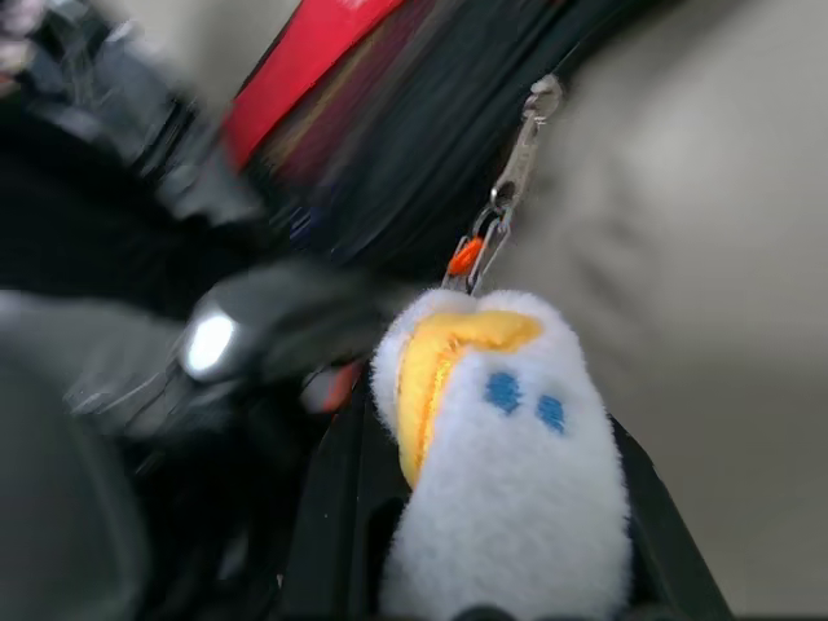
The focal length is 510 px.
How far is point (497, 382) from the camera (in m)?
0.062
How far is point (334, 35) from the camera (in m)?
0.191
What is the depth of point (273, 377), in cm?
12.0
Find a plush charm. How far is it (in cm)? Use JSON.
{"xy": [500, 453], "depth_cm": 5.8}
